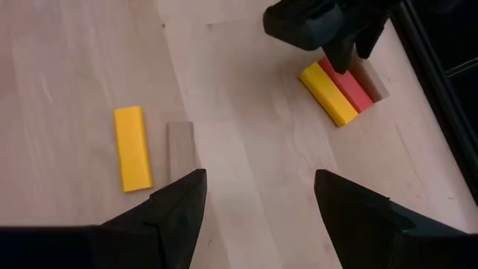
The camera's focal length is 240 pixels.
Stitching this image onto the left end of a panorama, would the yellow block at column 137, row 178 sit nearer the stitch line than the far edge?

no

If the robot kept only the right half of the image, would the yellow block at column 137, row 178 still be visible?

no

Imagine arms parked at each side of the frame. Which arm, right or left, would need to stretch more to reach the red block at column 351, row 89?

left

